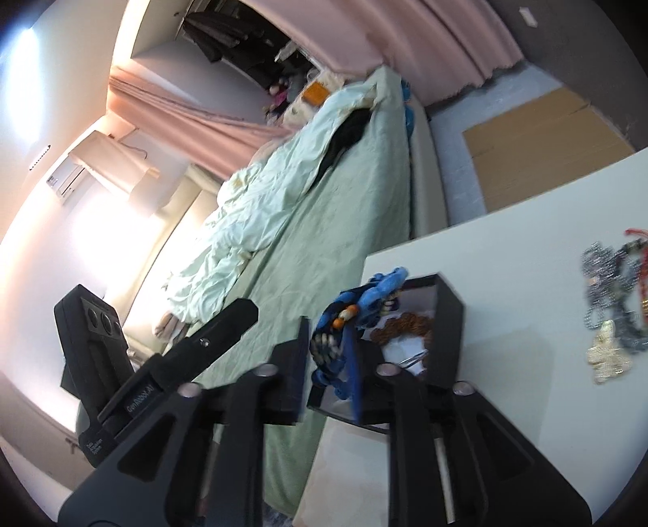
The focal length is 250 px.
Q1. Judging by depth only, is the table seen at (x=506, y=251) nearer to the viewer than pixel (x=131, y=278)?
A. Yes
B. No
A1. A

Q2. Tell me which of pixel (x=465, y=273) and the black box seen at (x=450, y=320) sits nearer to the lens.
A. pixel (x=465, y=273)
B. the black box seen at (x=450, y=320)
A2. B

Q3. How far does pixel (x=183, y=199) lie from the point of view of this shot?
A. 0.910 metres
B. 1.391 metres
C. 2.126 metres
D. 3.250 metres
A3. C

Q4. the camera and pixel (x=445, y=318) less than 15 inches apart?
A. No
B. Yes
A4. B

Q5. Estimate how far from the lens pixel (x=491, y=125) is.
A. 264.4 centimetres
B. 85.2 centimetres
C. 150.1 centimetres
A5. B

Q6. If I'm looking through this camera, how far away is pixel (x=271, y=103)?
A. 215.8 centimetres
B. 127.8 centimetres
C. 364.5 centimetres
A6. A

